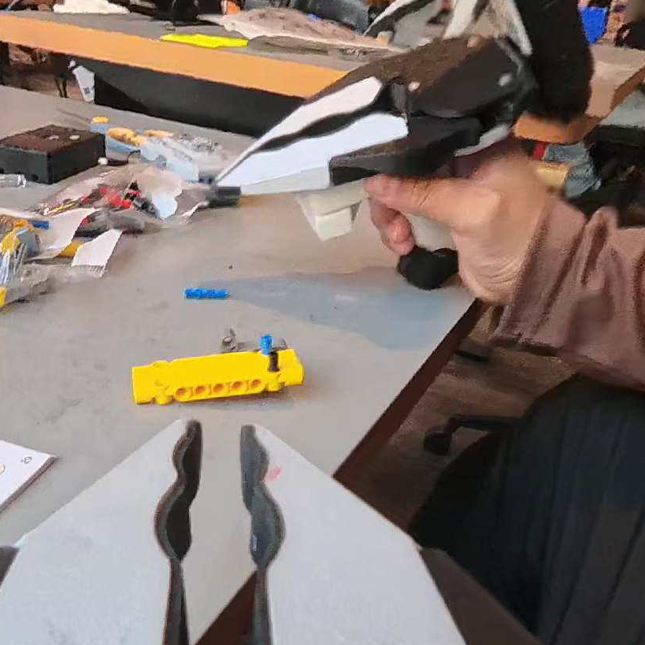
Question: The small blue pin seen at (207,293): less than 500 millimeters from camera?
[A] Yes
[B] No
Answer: A

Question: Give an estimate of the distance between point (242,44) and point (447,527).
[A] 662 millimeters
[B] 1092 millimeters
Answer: A

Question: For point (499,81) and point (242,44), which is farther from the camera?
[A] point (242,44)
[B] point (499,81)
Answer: A

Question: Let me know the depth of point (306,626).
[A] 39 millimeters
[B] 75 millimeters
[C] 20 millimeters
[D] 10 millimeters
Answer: B

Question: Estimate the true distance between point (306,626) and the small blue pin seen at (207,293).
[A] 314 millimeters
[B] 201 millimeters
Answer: A

